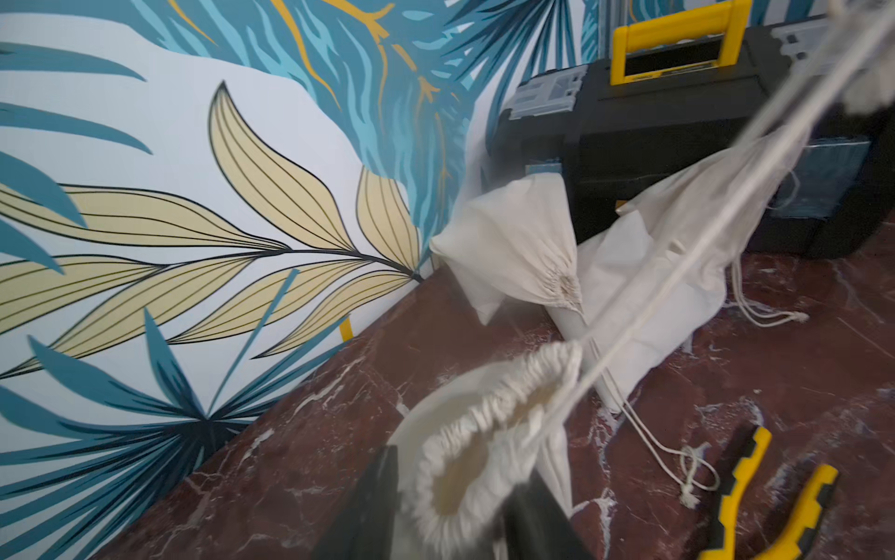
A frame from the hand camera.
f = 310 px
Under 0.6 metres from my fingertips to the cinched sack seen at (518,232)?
Yes.

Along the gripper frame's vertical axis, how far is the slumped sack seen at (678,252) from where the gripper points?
0.036 metres down.

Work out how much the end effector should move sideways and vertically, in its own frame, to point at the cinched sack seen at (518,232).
0.080 metres right / 0.027 metres down.

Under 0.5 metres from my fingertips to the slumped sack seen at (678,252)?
Yes.

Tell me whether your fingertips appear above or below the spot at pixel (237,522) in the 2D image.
Above.

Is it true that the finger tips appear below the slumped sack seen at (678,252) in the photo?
Yes.

